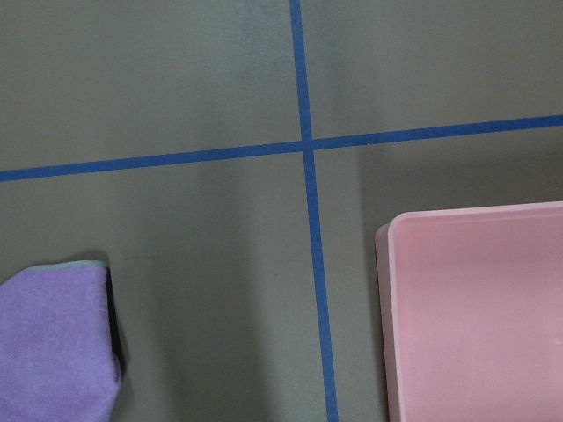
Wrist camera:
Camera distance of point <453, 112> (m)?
0.377
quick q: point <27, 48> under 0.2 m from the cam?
no
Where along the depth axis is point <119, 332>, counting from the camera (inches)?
15.2
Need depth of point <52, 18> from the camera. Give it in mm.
397
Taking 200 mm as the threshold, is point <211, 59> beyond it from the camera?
yes
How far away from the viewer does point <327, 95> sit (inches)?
15.1
